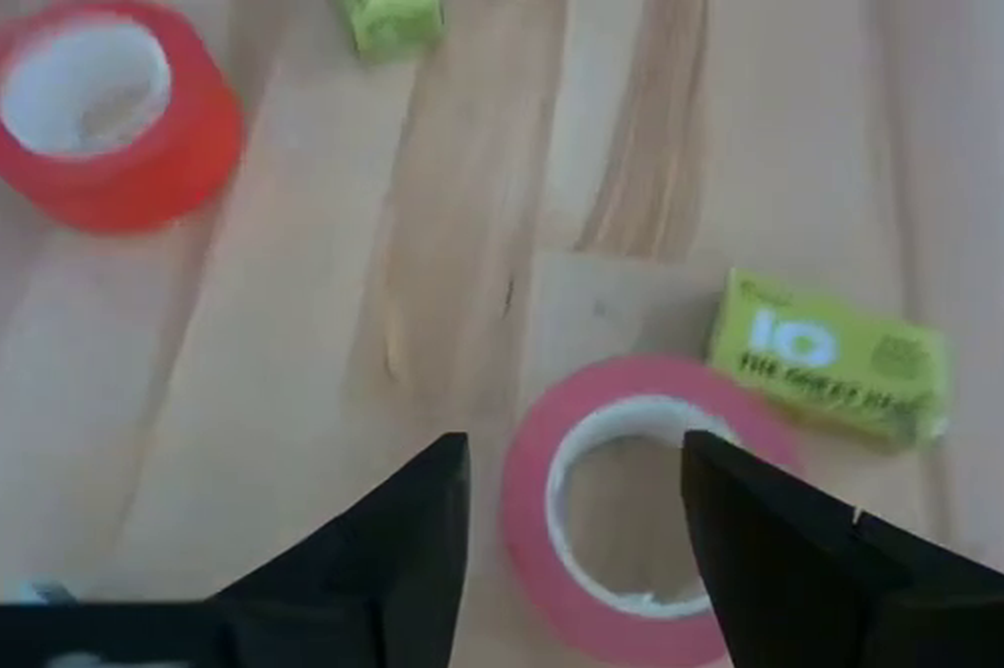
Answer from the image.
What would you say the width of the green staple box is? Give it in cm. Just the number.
3
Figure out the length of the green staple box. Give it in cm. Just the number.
5
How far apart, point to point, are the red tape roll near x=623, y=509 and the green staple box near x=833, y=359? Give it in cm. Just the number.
6
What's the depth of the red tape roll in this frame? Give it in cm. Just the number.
15
